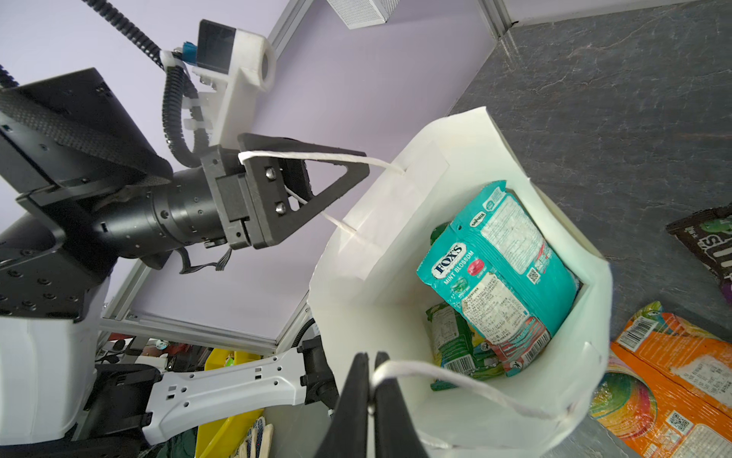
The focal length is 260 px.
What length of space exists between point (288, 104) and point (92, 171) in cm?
41.4

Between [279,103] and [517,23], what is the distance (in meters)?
0.58

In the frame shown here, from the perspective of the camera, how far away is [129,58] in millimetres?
407

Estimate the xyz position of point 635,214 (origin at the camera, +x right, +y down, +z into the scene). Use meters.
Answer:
(0.327, -0.009, 0.313)

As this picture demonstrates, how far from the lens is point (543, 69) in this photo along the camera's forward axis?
0.49 m

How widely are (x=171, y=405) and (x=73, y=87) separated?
335 millimetres

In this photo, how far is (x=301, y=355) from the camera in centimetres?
40.3

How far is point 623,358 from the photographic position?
0.837ft

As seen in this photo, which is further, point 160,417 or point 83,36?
point 83,36

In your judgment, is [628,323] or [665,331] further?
[628,323]

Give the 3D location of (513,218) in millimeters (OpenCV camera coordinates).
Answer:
(111, -3, 196)

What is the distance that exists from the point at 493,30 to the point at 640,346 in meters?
0.68

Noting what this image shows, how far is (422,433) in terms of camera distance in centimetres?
15.5

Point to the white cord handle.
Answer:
(455,381)

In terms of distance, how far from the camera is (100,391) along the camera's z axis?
298 millimetres

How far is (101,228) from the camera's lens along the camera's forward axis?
17.6cm

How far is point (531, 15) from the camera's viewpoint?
0.58 m

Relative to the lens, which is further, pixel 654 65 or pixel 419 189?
pixel 654 65
